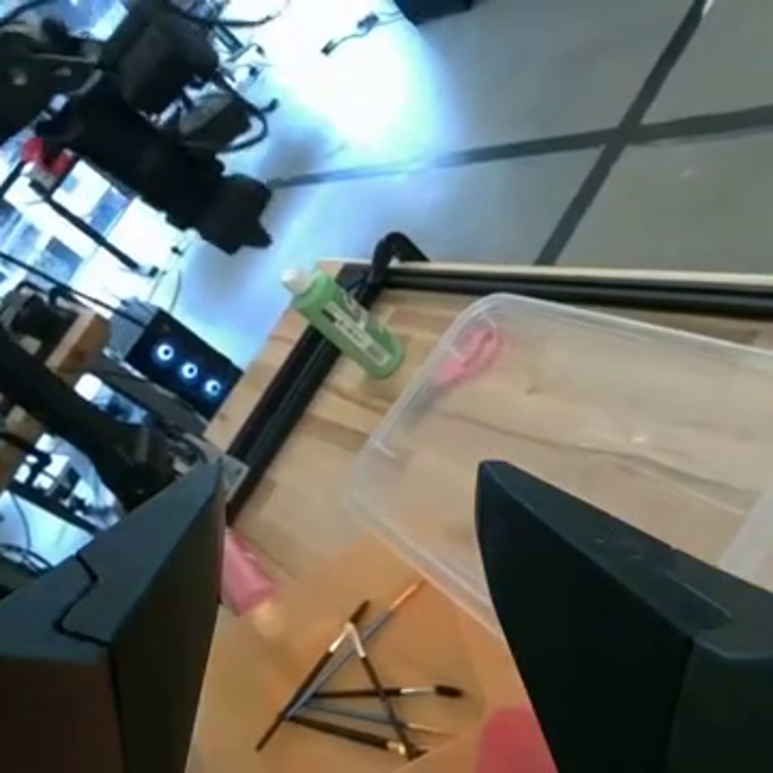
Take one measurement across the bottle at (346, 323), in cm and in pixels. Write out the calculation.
Real size ≈ 16.1 cm
Edge pixels: (287, 270), (396, 367)
Apparent size = √((396 - 287)² + (367 - 270)²) = 146 px
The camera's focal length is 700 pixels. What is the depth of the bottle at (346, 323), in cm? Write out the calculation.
Depth = focal length × real size / apparent size = 700 × 16.1 / 146 = 77.2 cm
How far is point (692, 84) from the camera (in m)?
1.988
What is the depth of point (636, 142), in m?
2.014
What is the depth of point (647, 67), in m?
2.187
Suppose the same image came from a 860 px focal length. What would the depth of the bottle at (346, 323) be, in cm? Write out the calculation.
Depth = focal length × real size / apparent size = 860 × 16.1 / 146 = 94.8 cm
